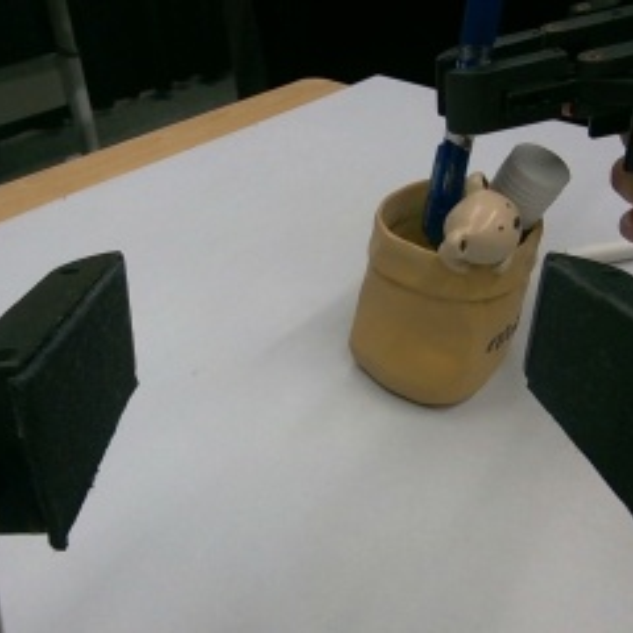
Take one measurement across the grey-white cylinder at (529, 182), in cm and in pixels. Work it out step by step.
Real size ≈ 2.5 cm
Edges: (503, 161), (552, 200)
Apparent size = √((552 - 503)² + (200 - 161)²) = 63 px
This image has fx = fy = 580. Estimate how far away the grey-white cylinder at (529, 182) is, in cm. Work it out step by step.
Depth = focal length · real size / apparent size = 580 · 2.5 / 63 = 23.0 cm
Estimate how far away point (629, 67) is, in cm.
18.6
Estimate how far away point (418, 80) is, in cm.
114.7
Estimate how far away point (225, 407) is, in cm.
26.8
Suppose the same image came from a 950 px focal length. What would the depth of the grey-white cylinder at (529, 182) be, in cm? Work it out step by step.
Depth = focal length · real size / apparent size = 950 · 2.5 / 63 = 37.7 cm
